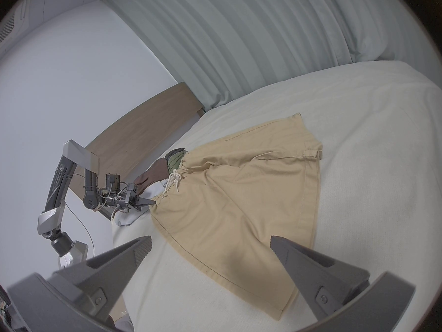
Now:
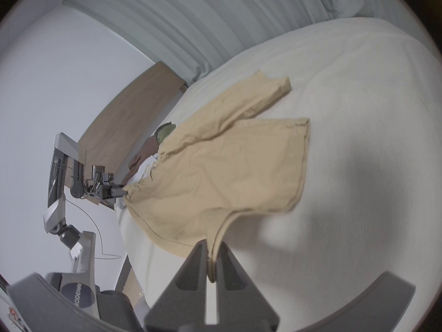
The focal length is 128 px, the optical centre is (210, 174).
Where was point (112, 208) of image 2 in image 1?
[109, 218]
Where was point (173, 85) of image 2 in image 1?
[191, 108]
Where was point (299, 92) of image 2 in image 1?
[327, 161]
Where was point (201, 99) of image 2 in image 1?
[218, 132]
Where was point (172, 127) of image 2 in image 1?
[185, 154]
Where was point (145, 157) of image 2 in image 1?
[153, 180]
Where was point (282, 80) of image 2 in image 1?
[312, 146]
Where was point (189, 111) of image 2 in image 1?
[204, 141]
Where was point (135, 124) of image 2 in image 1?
[148, 139]
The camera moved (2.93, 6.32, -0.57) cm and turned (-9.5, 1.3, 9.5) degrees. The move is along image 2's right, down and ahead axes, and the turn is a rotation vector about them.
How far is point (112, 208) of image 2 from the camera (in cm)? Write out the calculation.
Same point in image 1: (109, 218)
Lens distortion: too large to triangulate
Depth ≈ 85.2 cm
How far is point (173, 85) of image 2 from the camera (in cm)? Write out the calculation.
Same point in image 1: (191, 108)
Lens distortion: too large to triangulate
Depth ≈ 119.6 cm
